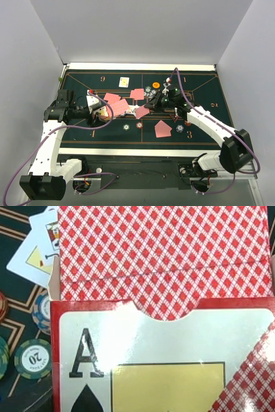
How much deeper does pixel (35,228) sit in the image than pixel (90,238) in m? Roughly is fine. -> Roughly 0.31 m.
What is the direct line distance between pixel (175,277) and pixel (35,228) in m? Roughly is fine. -> Roughly 0.35 m.
What's the camera depth reading for pixel (188,353) in m? Roughly is fine. -> Roughly 0.10 m.
What is the distance between the camera and pixel (175,277) in m? Roughly is fine. -> Roughly 0.11 m.
